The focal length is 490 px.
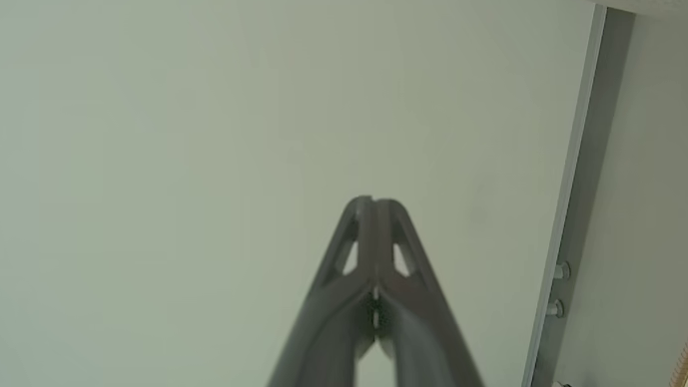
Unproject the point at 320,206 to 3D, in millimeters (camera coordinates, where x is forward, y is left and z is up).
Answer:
(814, 38, -23)

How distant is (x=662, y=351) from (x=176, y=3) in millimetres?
848

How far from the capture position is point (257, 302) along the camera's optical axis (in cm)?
88.5

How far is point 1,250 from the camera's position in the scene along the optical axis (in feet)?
2.66

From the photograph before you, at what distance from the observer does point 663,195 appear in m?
0.68

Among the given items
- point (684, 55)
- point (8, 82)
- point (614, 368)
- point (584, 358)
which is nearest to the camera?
point (684, 55)

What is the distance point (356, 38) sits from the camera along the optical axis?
702 millimetres

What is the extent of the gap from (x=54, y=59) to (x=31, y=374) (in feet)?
1.97

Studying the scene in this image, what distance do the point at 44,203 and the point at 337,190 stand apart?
46.3 centimetres

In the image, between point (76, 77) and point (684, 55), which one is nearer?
point (684, 55)

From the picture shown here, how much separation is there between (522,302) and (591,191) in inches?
9.59

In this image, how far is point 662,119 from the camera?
66.9cm

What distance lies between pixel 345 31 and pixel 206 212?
36.6 centimetres

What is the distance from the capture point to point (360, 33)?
2.294ft

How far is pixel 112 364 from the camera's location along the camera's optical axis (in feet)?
3.02

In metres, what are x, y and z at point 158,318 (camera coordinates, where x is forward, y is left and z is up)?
(0.884, 0.328, -0.223)

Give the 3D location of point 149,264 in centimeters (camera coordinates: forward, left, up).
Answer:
(83.8, 32.7, -12.1)

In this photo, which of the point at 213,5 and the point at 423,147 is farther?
the point at 423,147

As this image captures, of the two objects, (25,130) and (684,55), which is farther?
(25,130)

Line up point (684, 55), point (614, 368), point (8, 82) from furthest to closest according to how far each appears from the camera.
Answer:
point (614, 368), point (8, 82), point (684, 55)

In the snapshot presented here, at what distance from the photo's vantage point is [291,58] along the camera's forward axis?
71.0 cm

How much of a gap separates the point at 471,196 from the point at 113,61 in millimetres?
593

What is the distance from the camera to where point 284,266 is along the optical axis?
0.86 meters
